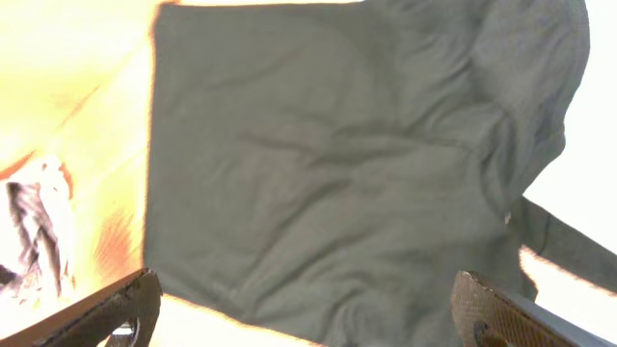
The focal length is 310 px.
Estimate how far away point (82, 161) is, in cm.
62.9
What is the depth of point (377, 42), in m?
0.361
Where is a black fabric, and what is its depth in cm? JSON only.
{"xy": [359, 119], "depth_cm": 37.6}
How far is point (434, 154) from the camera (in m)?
0.338
